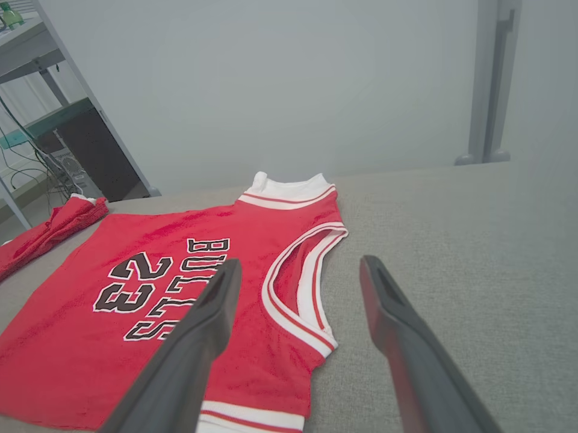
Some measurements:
> Range to the spot at pixel (380, 306)? Answer in a sentence.
The spot at pixel (380, 306) appears at a camera distance of 8.3 centimeters.
> distance the spot at pixel (177, 367) and the spot at pixel (69, 56)
Answer in a sentence.
The spot at pixel (69, 56) lies at a distance from the spot at pixel (177, 367) of about 90.5 centimeters.
> Using depth, how far is the spot at pixel (292, 350) from the spot at pixel (349, 246)? Answer in a sentence.
In the real scene, the spot at pixel (292, 350) and the spot at pixel (349, 246) are separated by 13.4 centimeters, point to point.
> the spot at pixel (177, 367) or the spot at pixel (292, 350) nearer to camera
Answer in a sentence.
Of the two, the spot at pixel (177, 367) and the spot at pixel (292, 350), the one nearest the camera is the spot at pixel (177, 367).
> Depth reading at the spot at pixel (349, 246)? Answer in a sentence.
The range from the camera to the spot at pixel (349, 246) is 32.3 centimeters.
